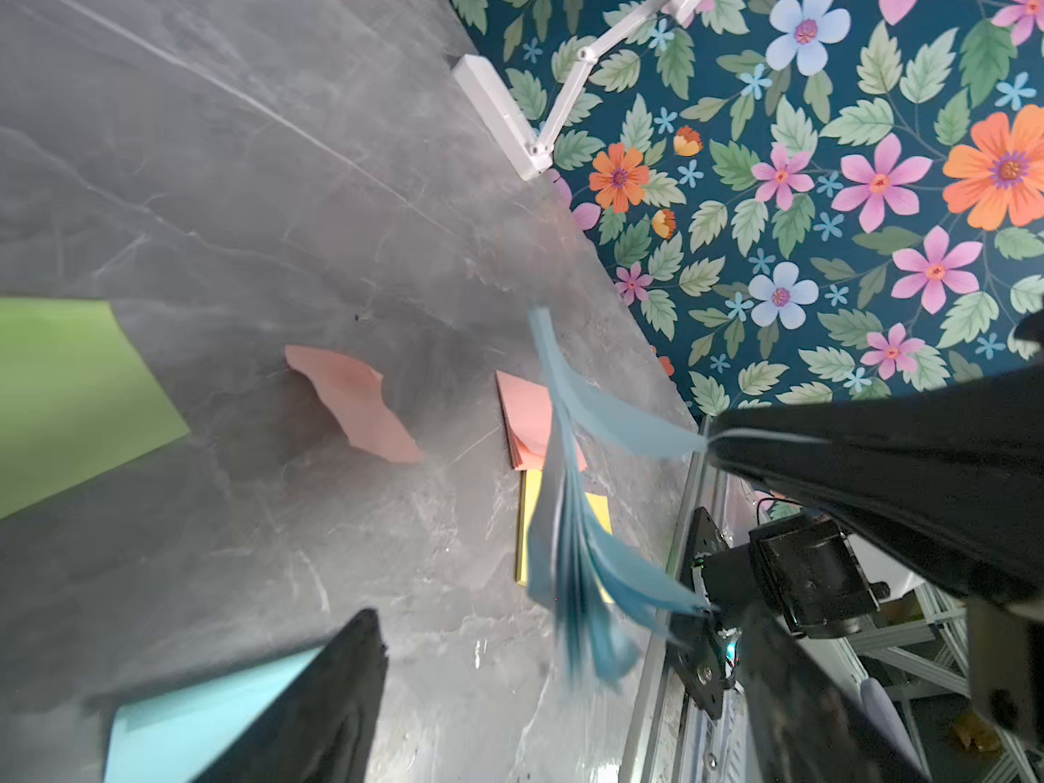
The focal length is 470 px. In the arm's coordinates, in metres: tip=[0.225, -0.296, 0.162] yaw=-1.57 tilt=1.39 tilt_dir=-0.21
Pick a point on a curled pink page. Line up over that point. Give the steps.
Curled pink page: pixel (346, 383)
Spot straight below the gripper: (244, 749)
Error right in the picture ≈ -0.021 m, ignoring height (the point only appears right of the landing spot because of the viewpoint)
Error up in the picture ≈ 0.146 m
Picture right, in the arm's axes = (cos(yaw), sin(yaw)) = (cos(-1.57), sin(-1.57)) = (0.001, -1.000)
Picture up, in the arm's axes = (-sin(yaw), cos(yaw)) = (1.000, 0.001)
Move = error right * picture right + error up * picture up = -0.021 * (0.001, -1.000) + 0.146 * (1.000, 0.001) = (0.146, 0.021) m
Target = tip + move = (0.225, -0.296) + (0.146, 0.021) = (0.371, -0.275) m
Distance to move = sqrt(0.146^2 + 0.021^2) = 0.148 m
Lined up to begin with (within 0.02 m)? 0.148 >= 0.02, so no
